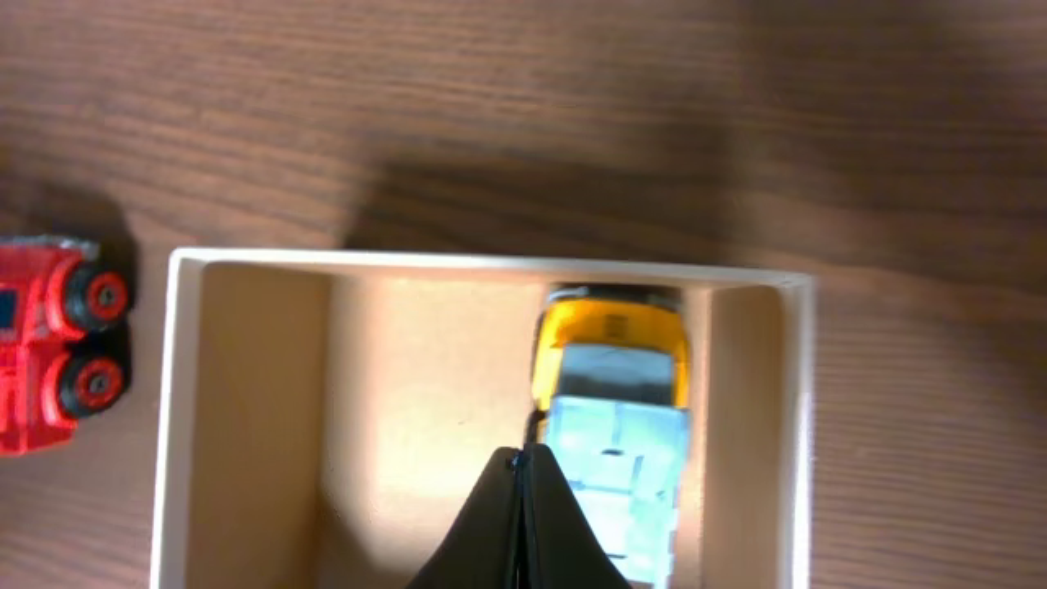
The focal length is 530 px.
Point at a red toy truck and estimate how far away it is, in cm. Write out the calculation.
Pixel: (48, 334)
Endpoints: (68, 238), (68, 439)
Size in pixels = 439 − 238 = 201 px
Actual size ≈ 9.5 cm
Distance = focal length × actual size ÷ size in pixels = 530 × 9.5 ÷ 201 = 25.0 cm
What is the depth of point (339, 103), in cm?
26.5
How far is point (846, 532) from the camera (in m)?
0.232
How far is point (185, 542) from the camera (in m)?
0.171
